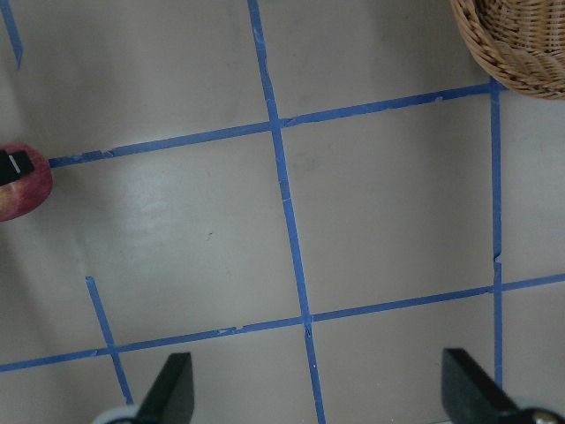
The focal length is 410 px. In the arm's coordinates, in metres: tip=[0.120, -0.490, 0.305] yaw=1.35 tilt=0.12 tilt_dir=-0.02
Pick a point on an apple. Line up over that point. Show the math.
Apple: pixel (26, 180)
Going straight down, the gripper lands at: (289, 204)
Error right in the image ~ -0.243 m
Error up in the image ~ 0.046 m
Image right, in the arm's axes = (cos(yaw), sin(yaw)) = (cos(1.35), sin(1.35)) = (0.219, 0.976)
Image up, in the arm's axes = (-sin(yaw), cos(yaw)) = (-0.976, 0.219)
Move = error right * image right + error up * image up = -0.243 * (0.219, 0.976) + 0.046 * (-0.976, 0.219) = (-0.098, -0.227) m
Target = tip + move = (0.120, -0.490) + (-0.098, -0.227) = (0.022, -0.717) m
Distance to move = sqrt((-0.098)**2 + (-0.227)**2) = 0.247 m
Lined up already (within 0.02 m)? 0.247 >= 0.02, so no
